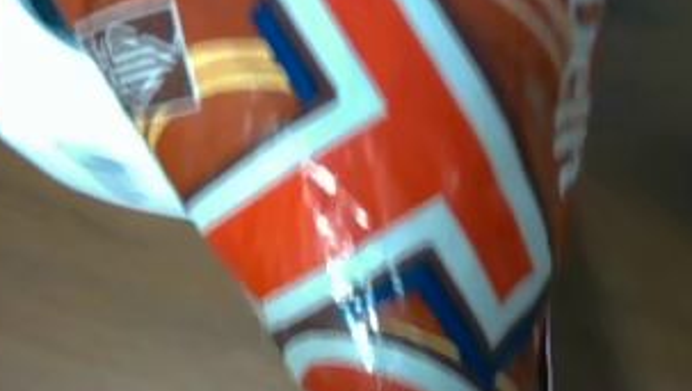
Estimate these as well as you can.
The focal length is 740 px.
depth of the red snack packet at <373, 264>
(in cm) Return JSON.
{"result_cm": 6.1}
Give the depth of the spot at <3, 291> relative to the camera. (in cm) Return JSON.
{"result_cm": 19.1}
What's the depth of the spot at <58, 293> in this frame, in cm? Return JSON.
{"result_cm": 19.0}
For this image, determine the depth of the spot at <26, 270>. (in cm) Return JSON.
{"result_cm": 19.1}
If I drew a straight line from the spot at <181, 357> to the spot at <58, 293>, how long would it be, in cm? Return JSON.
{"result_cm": 3.4}
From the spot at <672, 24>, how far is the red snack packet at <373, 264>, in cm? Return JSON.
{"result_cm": 16.0}
